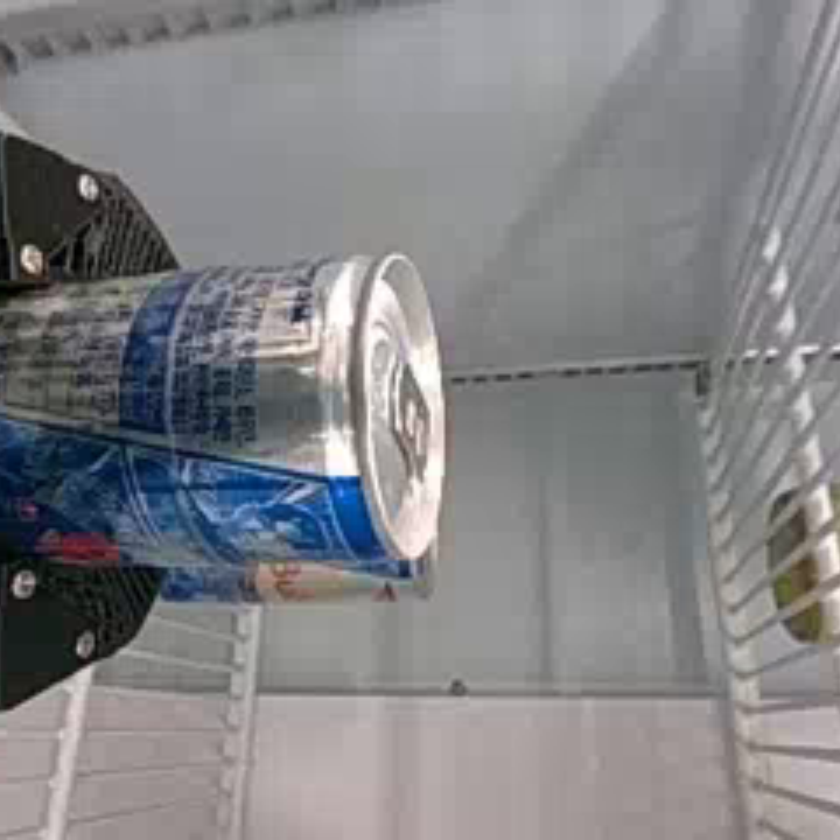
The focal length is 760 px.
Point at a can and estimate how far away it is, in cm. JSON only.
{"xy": [180, 421], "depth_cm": 11.9}
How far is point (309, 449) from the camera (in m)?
0.12
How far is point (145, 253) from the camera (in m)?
0.17
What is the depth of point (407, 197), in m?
0.32
